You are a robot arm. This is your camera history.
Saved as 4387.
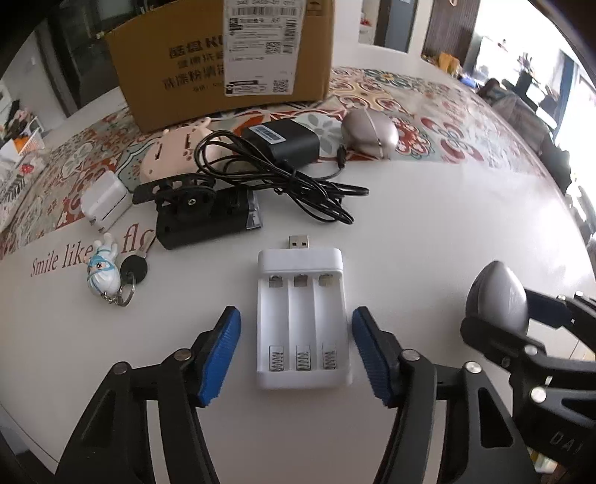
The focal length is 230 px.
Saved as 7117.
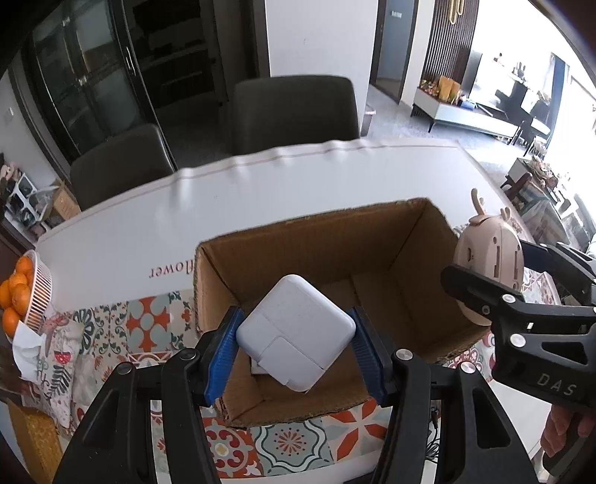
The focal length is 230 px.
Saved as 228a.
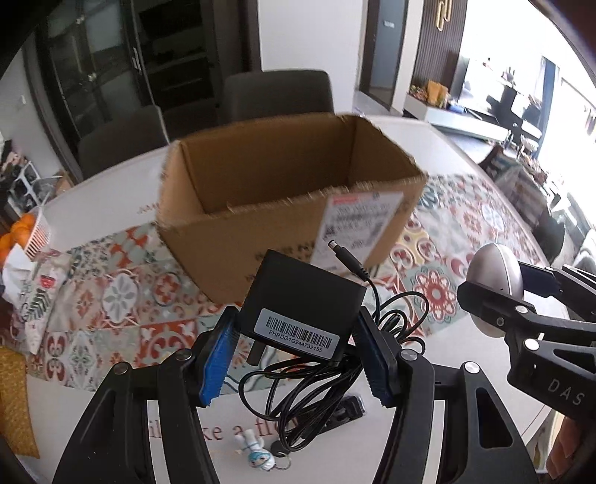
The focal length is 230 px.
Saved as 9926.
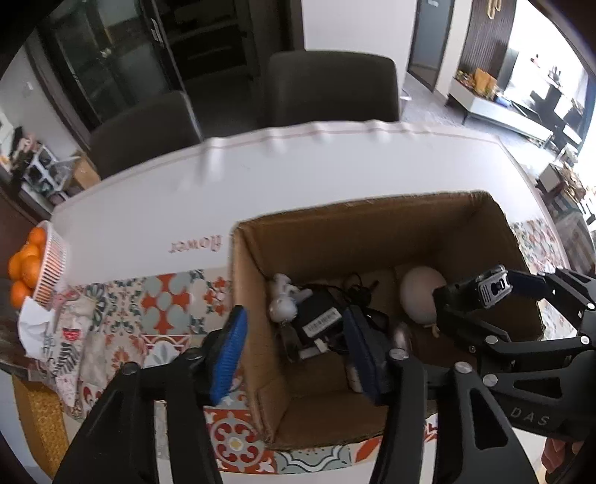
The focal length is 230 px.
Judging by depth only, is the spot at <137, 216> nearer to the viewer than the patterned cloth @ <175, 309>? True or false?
false
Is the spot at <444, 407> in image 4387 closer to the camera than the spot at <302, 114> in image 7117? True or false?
true
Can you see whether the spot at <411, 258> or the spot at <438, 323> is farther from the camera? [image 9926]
the spot at <411, 258>
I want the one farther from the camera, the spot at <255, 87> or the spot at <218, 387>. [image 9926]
the spot at <255, 87>
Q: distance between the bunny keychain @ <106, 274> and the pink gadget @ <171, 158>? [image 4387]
about 9.3 cm
